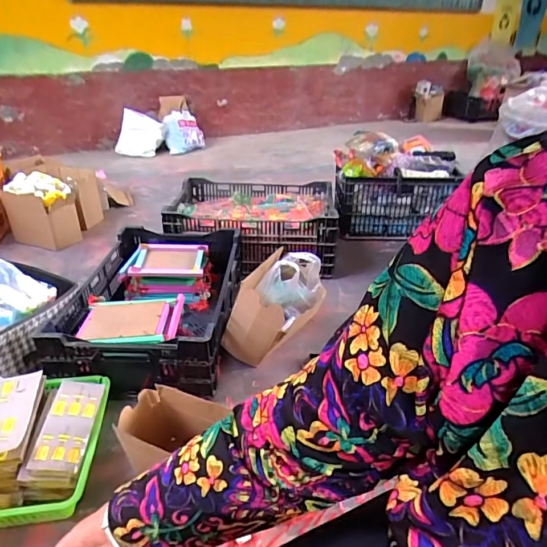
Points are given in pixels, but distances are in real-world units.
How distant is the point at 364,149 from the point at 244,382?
1.177m

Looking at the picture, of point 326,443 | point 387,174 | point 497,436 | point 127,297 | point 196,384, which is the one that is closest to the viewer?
point 497,436

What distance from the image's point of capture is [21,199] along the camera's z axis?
173.8 centimetres

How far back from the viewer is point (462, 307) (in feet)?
0.624

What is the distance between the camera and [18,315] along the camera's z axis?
1.056 meters

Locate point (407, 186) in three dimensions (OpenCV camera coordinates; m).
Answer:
(0.538, -0.351, 1.740)

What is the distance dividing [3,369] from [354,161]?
1415mm

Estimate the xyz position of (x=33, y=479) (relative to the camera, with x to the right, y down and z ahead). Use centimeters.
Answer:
(-43.0, 36.9, 77.6)

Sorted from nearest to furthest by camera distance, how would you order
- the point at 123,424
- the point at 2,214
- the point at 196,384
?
the point at 123,424 < the point at 196,384 < the point at 2,214

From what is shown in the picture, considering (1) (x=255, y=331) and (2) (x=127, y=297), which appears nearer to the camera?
(1) (x=255, y=331)

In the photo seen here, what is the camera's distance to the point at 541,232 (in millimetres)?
176

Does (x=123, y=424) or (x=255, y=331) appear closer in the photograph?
(x=123, y=424)

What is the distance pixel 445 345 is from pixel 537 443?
0.177ft

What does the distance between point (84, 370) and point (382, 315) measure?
956 millimetres

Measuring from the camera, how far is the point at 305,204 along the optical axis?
68.21 inches

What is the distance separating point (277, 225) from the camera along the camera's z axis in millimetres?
1490

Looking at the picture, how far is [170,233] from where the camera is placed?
1516 millimetres

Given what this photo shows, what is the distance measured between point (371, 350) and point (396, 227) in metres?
1.686

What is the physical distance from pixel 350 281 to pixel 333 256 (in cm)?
12.9

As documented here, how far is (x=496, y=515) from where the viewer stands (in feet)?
0.654

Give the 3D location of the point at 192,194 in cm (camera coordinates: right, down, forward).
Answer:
(-34.3, -33.6, 183.1)

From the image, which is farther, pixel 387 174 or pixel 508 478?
pixel 387 174

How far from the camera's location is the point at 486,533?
0.204 meters
